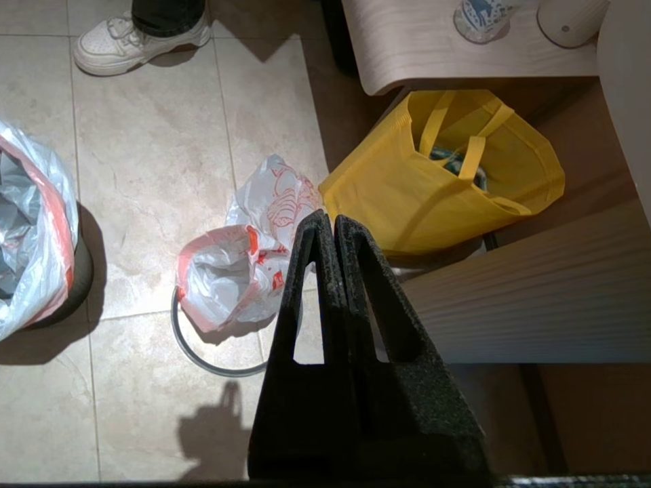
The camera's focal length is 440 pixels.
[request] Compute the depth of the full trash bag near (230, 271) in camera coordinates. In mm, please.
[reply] 759 millimetres
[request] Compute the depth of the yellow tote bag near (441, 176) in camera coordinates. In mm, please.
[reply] 636 millimetres
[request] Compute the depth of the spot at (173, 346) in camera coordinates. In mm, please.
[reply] 805 millimetres
